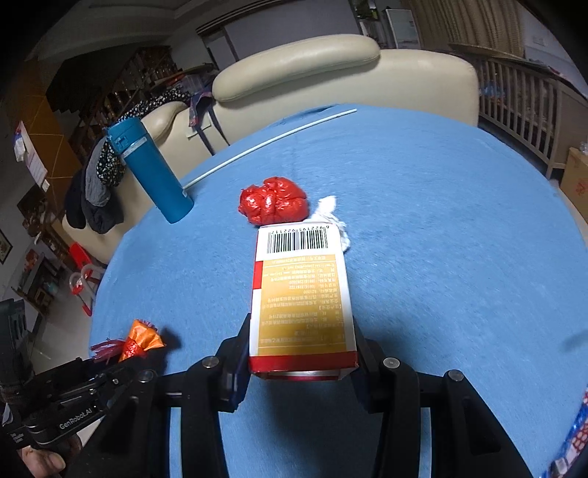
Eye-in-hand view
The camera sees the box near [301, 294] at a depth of 10.1 cm.
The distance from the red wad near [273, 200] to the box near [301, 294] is 16.8 cm.
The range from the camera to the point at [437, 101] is 47.1 cm.
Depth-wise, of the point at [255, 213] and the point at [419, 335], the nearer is the point at [419, 335].
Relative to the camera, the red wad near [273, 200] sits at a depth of 24.6 cm.
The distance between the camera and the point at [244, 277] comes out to 23.8 cm.
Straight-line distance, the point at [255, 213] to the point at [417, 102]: 64.1 cm.
